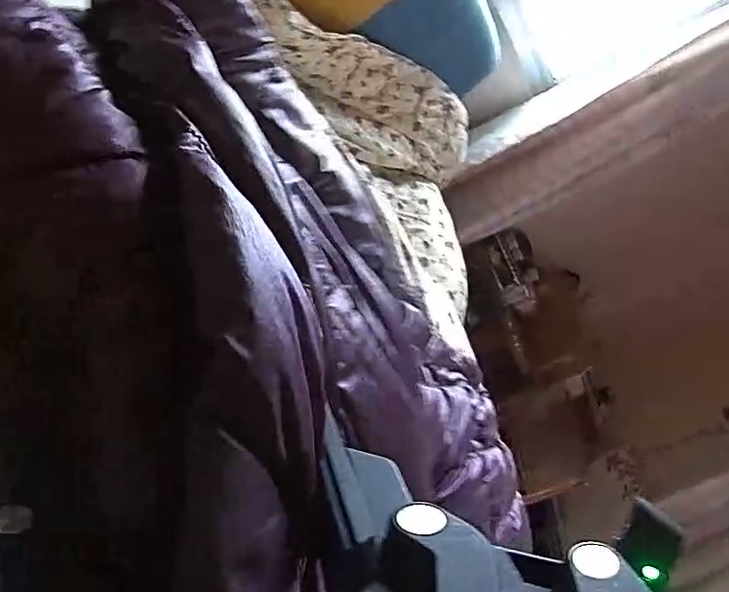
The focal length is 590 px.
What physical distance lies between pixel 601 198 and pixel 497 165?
2.565ft

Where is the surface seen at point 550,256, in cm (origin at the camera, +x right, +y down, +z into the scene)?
(82.2, -15.8, 248.9)

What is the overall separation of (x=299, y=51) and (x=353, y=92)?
211mm

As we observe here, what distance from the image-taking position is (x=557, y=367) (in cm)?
224.6

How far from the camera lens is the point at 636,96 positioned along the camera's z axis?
5.322 ft

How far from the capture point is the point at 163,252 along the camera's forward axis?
10.5 centimetres

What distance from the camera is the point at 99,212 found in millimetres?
101

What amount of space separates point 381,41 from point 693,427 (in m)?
2.554

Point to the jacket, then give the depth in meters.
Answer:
[217, 237], 0.101 meters

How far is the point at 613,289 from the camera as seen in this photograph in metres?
2.728

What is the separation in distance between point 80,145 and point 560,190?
186.7cm

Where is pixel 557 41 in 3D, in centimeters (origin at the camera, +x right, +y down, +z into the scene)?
(65.7, -77.4, 168.5)

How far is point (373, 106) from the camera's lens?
1301 mm

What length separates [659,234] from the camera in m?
2.510

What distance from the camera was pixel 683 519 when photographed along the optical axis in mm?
2422

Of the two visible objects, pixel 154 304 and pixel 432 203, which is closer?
pixel 154 304

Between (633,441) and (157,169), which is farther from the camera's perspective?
(633,441)

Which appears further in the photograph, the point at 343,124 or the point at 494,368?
the point at 494,368
